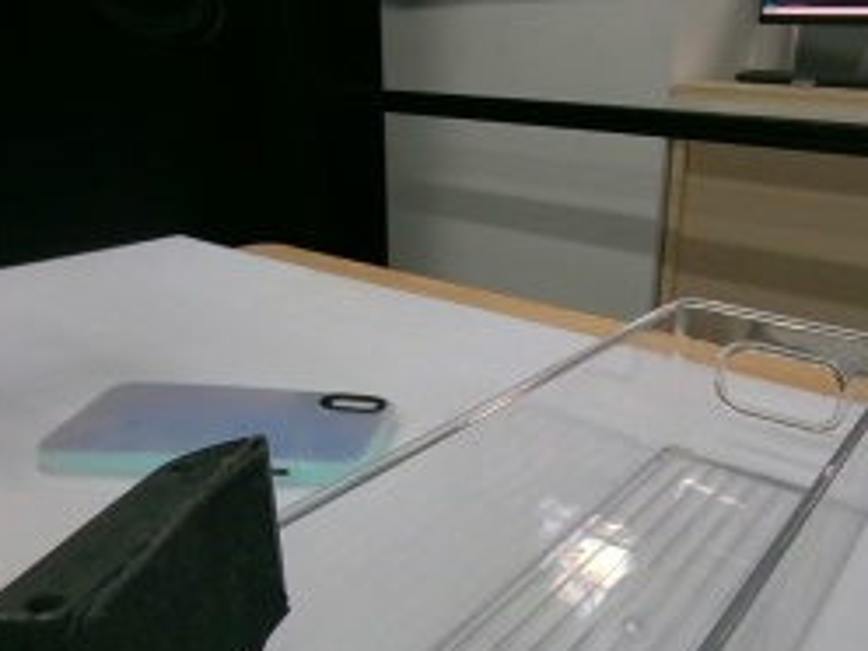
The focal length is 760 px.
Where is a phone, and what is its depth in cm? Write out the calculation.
Location: (148, 421)
Endpoints: (62, 426), (387, 440)
Span in pixels = √((387 - 62)² + (440 - 426)²) = 325 px
Physical span ≈ 15.1 cm
Distance from the camera = focal length × physical span / span in pixels = 760 × 15.1 / 325 = 35.3 cm
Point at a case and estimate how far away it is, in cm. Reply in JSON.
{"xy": [565, 572], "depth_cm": 26.9}
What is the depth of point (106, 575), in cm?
6.3
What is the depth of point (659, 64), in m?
1.379
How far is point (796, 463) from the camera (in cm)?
32.3
